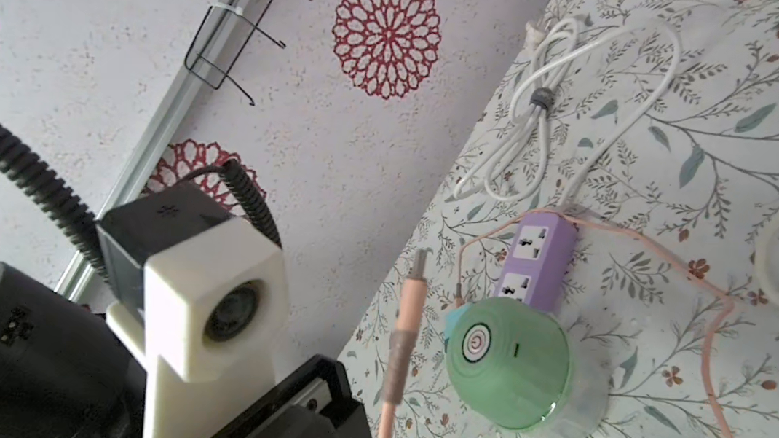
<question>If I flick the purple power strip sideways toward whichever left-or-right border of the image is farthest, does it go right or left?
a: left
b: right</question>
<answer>a: left</answer>
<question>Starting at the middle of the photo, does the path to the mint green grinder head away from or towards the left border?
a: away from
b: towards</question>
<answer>a: away from</answer>
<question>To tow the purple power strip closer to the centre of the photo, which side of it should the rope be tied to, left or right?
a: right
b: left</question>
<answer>b: left</answer>
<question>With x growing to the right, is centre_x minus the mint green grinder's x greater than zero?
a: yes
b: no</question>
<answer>b: no</answer>
